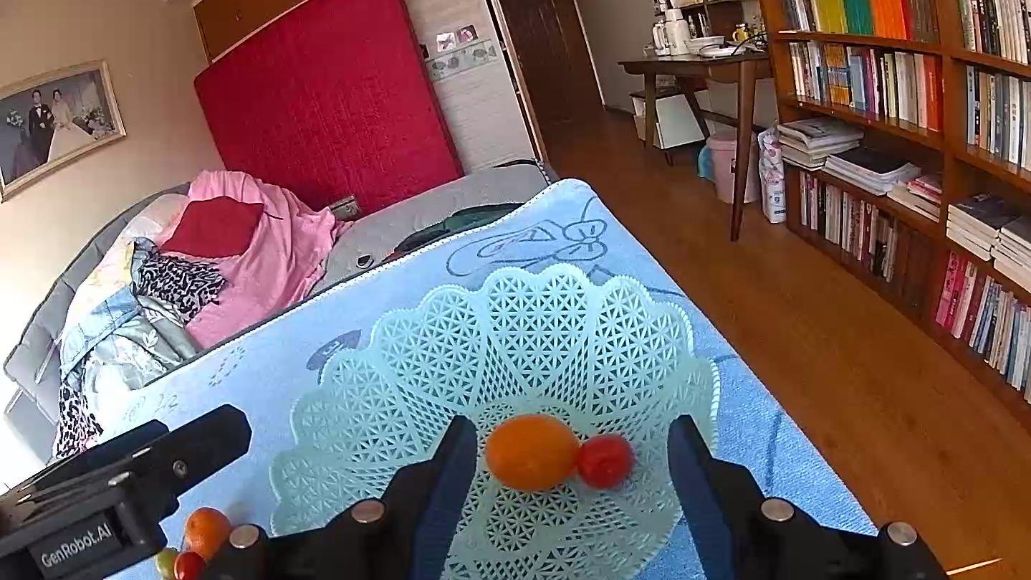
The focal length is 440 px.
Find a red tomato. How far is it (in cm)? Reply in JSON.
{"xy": [606, 461], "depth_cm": 18.8}
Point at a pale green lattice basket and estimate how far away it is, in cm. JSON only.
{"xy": [516, 334], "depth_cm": 27.1}
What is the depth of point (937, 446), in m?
0.751
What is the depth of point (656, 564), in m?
0.159
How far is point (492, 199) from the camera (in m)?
1.730
